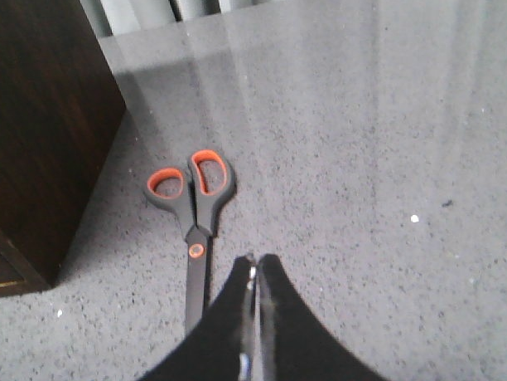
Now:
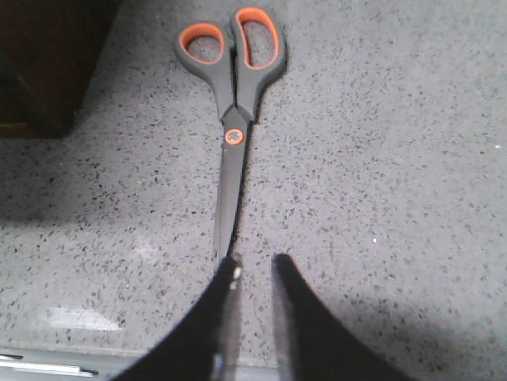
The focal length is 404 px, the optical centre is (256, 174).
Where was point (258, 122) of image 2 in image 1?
[217, 236]
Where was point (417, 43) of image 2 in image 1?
[336, 153]
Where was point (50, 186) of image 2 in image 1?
[42, 324]
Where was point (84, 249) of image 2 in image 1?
[71, 374]
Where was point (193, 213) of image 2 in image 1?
[166, 323]
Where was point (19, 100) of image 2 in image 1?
[15, 253]
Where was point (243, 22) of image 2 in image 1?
[198, 162]
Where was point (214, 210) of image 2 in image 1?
[184, 317]
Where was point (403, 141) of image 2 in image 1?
[337, 228]
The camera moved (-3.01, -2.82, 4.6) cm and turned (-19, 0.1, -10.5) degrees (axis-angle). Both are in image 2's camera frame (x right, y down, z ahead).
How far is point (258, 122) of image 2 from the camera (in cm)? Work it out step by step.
Same point in image 1: (217, 236)
Lens distortion: small
With the camera's turn undone = (217, 236) rotated by (19, -0.1, 10.5) degrees = (218, 93)
Shift in x = 218 - 258 = -40 px
Pixels from centre = 218 - 256 = -38 px
Depth = (focal length · move right - pixels from centre · move ahead) / shift = (404 · (-3.01) - (-38) · 4.6) / (-40) = (-1216.04 - (-174.8)) / (-40) = -1041.24 / (-40) = 26.0 cm
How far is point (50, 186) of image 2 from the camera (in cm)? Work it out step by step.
Same point in image 1: (42, 324)
Lens distortion: small
With the camera's turn undone = (42, 324) rotated by (19, -0.1, 10.5) degrees = (41, 146)
Shift in y = 146 - 186 = -40 px
Pixels from centre = 146 - 174 = -28 px
Depth = (focal length · move down - pixels from centre · move ahead) / shift = (404 · (-2.82) - (-28) · 4.6) / (-40) = (-1139.28 - (-128.8)) / (-40) = -1010.48 / (-40) = 25.3 cm
